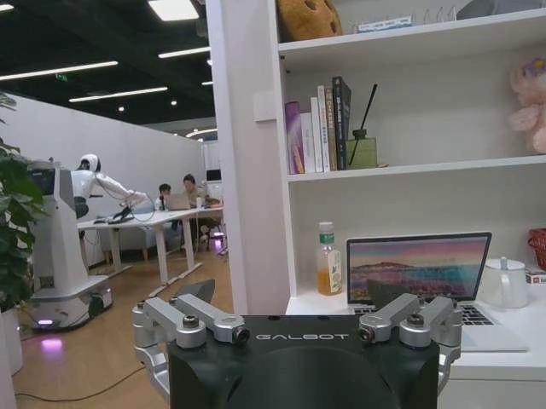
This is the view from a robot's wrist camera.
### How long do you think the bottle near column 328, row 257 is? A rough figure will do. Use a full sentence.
The estimate for the length of the bottle near column 328, row 257 is 0.20 m.

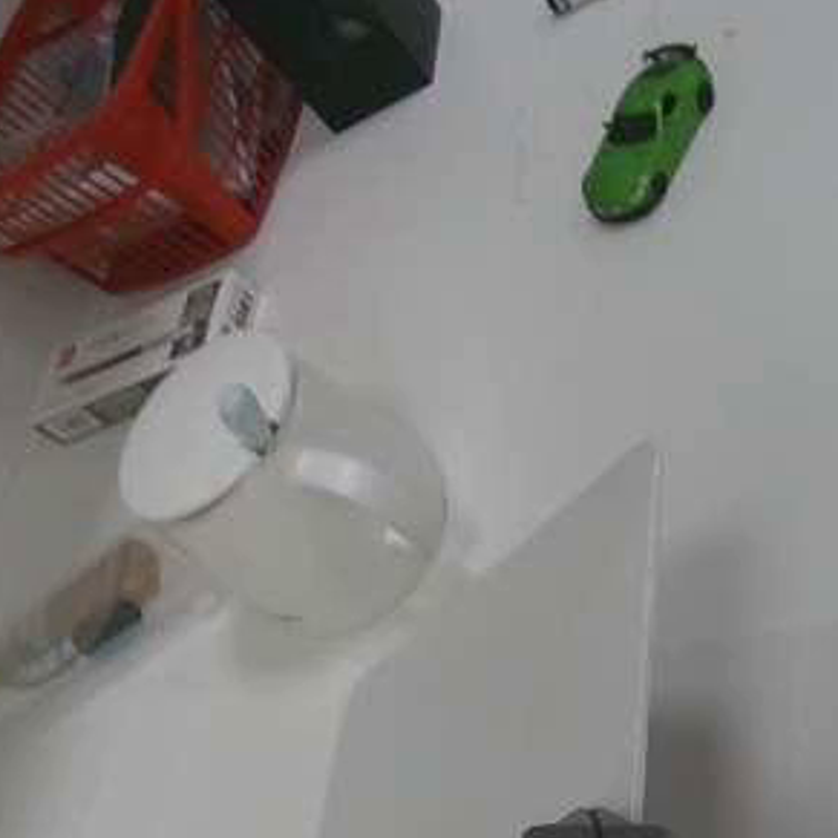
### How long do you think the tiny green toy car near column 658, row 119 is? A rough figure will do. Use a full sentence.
The estimate for the length of the tiny green toy car near column 658, row 119 is 0.09 m.

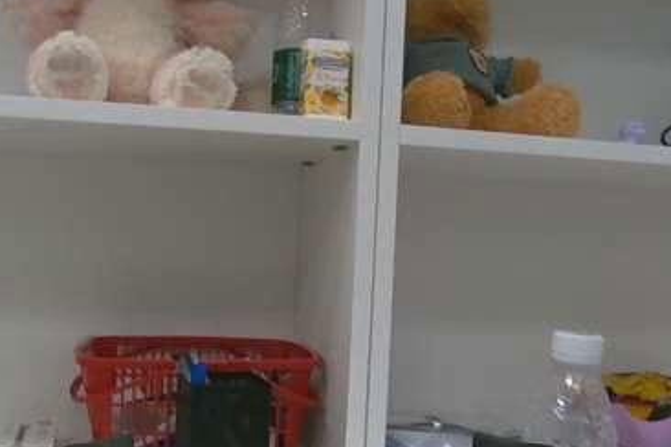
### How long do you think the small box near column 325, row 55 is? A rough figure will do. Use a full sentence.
The estimate for the length of the small box near column 325, row 55 is 0.07 m.

